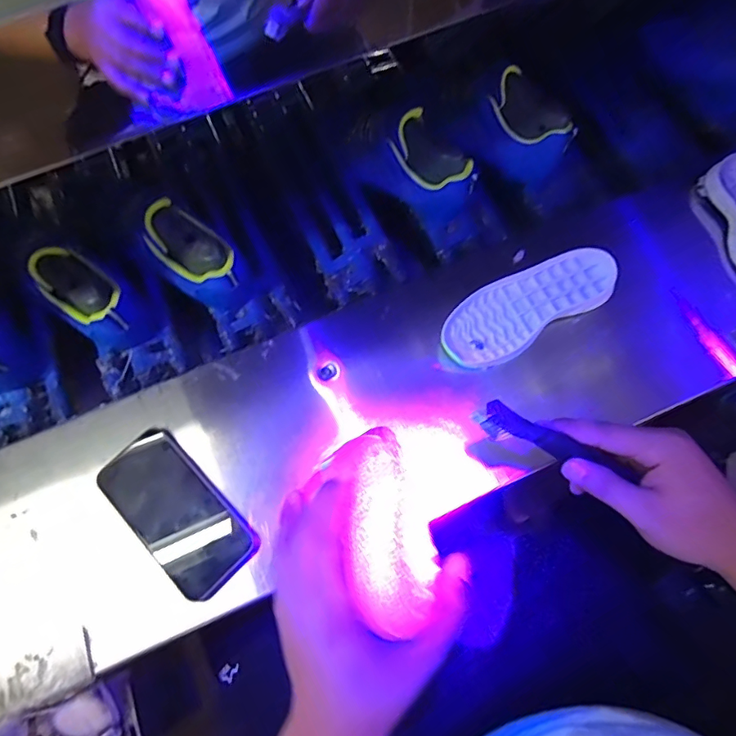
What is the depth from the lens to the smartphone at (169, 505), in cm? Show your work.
Opposite edges: (126, 447), (231, 577)
Actual span across the line of sight ~ 15.9 cm
Span in the image = sqrt((231 - 126)**2 + (577 - 447)**2) = 167 px
Focal length ~ 510 px
Distance = focal length * actual span / span in the image = 510 * 15.9 / 167 = 48.6 cm
